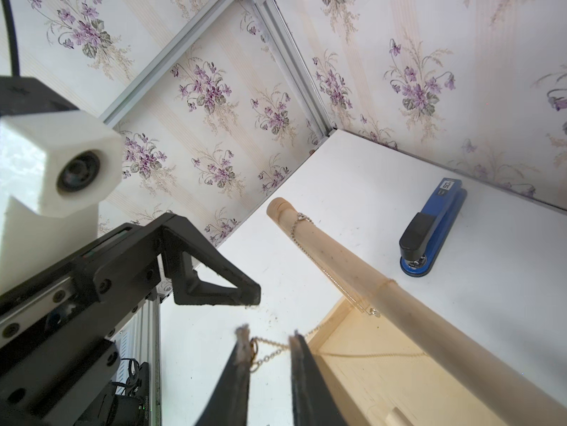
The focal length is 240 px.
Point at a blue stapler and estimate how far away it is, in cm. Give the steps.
Position in the image: (424, 235)
Edges: (406, 273), (452, 178)
Size in the image = √((452 − 406)² + (273 − 178)²) = 106 px
Actual size ≈ 15.3 cm
Depth = focal length × actual size / size in the image = 240 × 15.3 / 106 = 34.6 cm
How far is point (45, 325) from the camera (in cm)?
11.8
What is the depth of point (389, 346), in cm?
32.6
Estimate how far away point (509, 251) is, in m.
0.31
